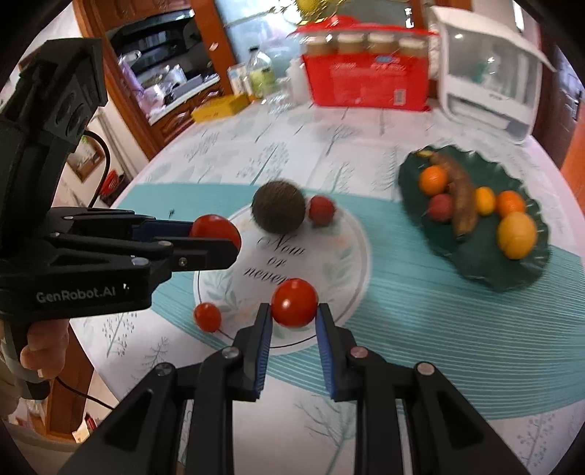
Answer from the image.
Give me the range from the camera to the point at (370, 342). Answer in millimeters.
It's about 173 millimeters away.
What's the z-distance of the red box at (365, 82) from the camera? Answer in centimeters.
It's roughly 36.8 centimeters from the lens.
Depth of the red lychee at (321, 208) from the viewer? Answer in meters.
Depth: 0.235 meters.
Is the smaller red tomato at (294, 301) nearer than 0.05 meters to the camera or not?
No
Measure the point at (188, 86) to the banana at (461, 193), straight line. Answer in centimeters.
My estimate is 190.0 centimeters.
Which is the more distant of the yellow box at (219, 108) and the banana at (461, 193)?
The yellow box.
